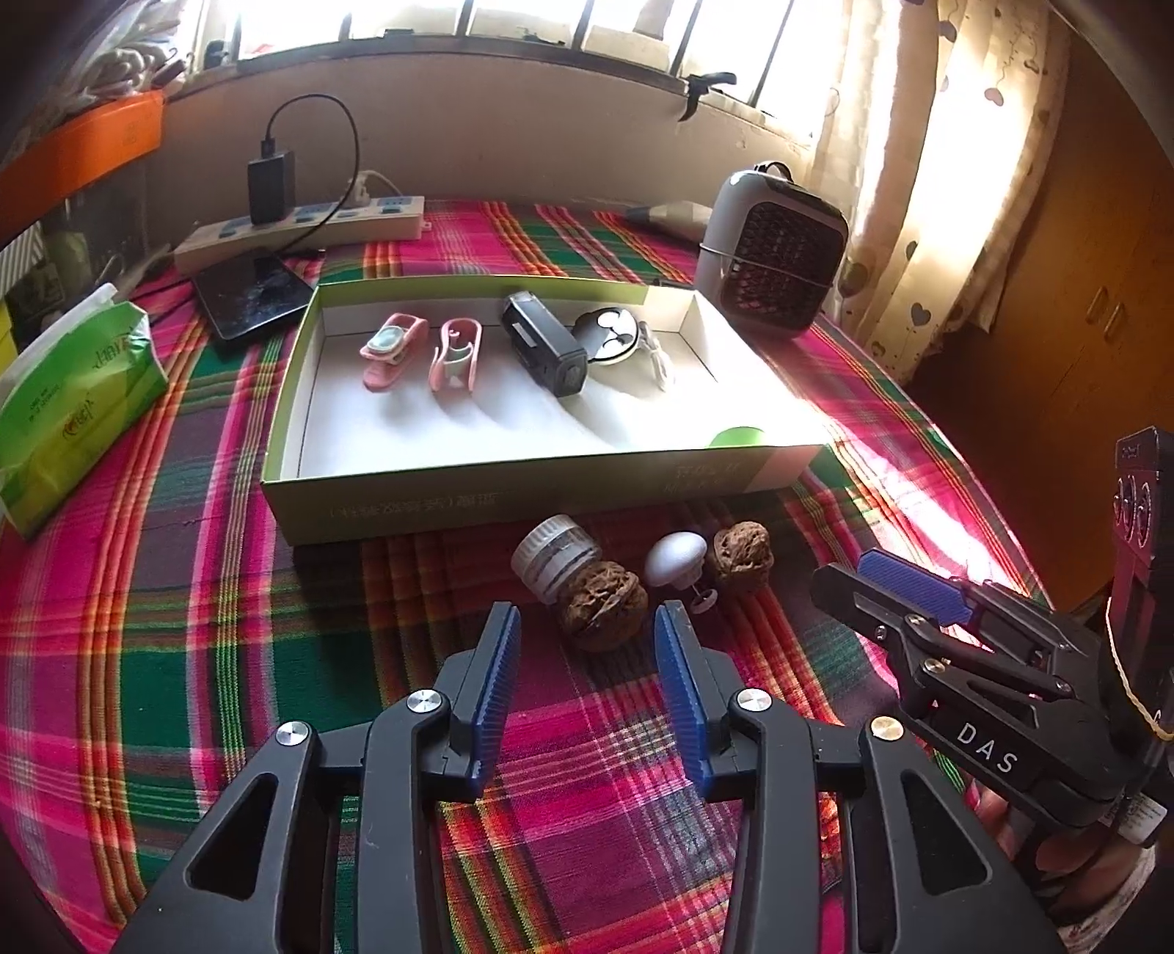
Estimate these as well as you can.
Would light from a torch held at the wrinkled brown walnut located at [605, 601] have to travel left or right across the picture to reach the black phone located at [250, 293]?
Left
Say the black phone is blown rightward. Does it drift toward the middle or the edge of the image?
The middle
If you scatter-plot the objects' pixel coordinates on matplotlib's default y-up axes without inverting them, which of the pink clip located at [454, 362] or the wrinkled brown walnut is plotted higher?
The wrinkled brown walnut
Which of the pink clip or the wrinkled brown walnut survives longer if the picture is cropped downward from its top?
The wrinkled brown walnut
